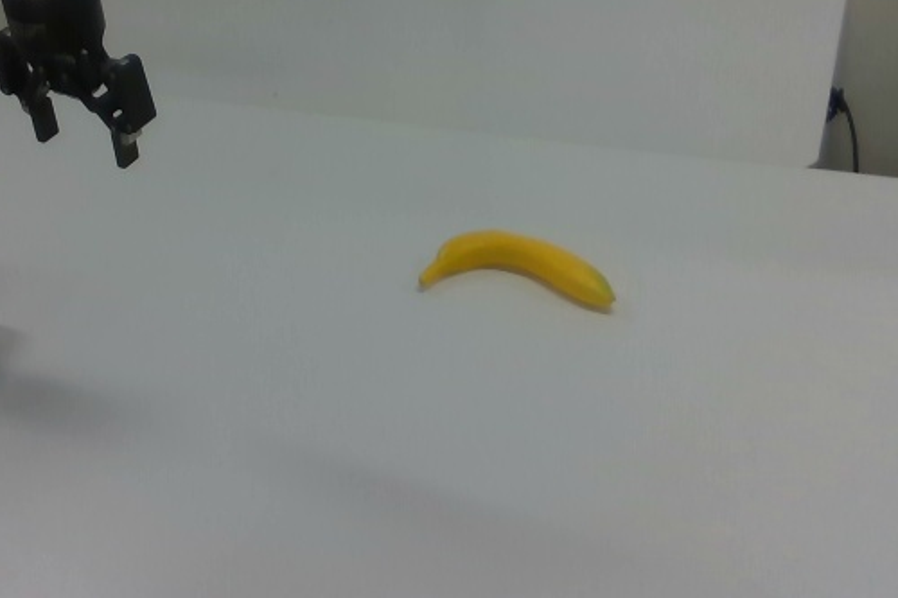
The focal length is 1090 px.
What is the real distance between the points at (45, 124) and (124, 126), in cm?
11.2
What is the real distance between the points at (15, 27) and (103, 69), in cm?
7.5
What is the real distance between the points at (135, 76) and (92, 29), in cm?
5.0
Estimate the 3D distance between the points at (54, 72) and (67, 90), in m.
0.018
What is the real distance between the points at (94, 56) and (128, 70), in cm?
3.2
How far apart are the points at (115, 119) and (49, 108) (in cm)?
10.0
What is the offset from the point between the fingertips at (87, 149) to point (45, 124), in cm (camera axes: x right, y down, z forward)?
-3.9, -2.2, 1.1
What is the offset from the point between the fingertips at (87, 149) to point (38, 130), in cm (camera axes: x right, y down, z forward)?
-4.3, -1.7, 0.4
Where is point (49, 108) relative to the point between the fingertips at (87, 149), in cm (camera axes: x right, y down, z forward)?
-3.5, -3.7, 0.9
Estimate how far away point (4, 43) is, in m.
0.914
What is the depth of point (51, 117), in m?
0.967
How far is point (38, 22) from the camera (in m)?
0.840
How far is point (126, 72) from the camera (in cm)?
86.6
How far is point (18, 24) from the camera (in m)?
0.847
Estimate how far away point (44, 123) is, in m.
0.961
